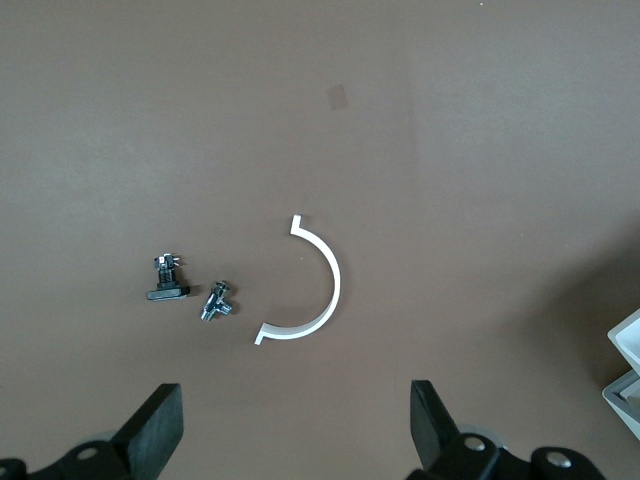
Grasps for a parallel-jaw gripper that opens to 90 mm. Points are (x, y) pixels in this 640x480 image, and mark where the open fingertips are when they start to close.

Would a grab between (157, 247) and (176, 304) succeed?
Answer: Yes

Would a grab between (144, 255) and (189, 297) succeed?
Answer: No

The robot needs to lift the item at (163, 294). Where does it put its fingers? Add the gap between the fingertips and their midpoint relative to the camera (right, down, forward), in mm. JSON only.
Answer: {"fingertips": [[141, 299], [187, 268]], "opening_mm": 86, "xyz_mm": [-231, 57, 561]}

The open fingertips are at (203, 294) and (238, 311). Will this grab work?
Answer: Yes

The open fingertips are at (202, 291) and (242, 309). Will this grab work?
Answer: Yes

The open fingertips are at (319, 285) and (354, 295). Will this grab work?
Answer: Yes

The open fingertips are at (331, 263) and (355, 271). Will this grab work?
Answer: No

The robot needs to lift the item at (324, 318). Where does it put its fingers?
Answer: [[324, 295], [344, 301]]

